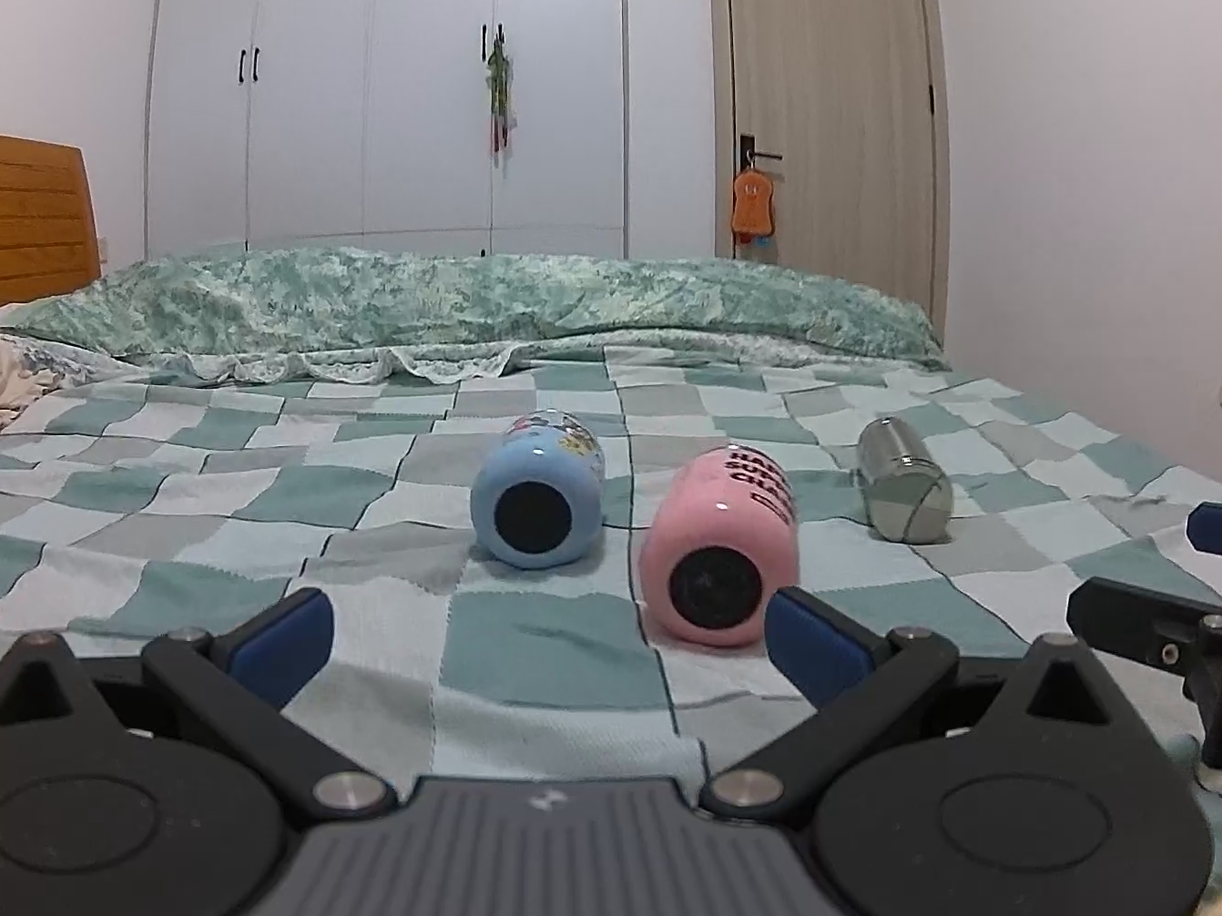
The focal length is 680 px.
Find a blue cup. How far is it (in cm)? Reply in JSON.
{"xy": [538, 497], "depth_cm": 40.0}
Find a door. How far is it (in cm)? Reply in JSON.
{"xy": [829, 74], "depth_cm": 207.6}
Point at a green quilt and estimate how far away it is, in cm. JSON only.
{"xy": [483, 306], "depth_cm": 107.9}
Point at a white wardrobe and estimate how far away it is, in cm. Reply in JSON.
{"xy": [392, 55], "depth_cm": 202.9}
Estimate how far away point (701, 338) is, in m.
1.009
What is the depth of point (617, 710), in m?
0.273
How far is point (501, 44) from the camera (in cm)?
203.0
